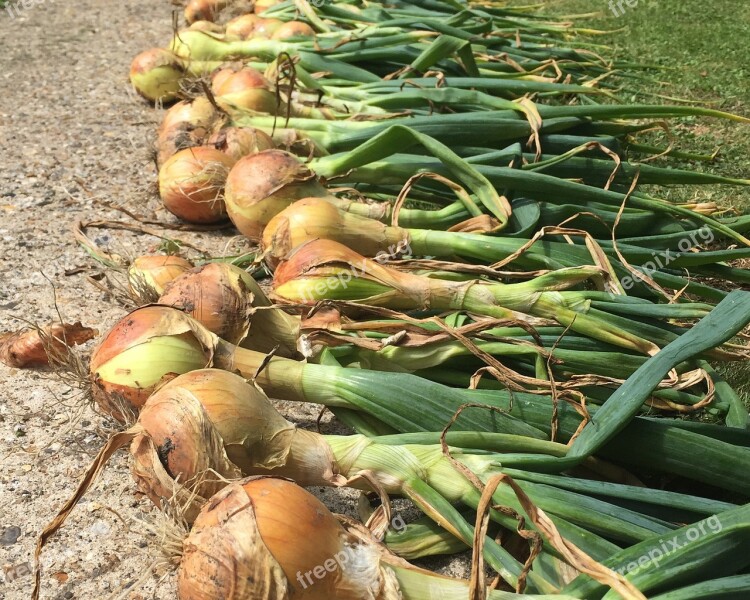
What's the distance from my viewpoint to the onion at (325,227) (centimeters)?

It's roughly 90.9 centimeters from the lens.

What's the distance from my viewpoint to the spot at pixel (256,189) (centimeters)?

It's roughly 95.4 centimeters from the lens.

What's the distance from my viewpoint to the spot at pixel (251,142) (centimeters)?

It's roughly 106.1 centimeters from the lens.

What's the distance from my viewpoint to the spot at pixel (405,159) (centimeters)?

It's roughly 104.2 centimeters from the lens.

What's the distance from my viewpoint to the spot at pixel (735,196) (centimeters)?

It's roughly 113.8 centimeters from the lens.

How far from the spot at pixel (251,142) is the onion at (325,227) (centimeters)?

Looks like 19.5 centimeters.

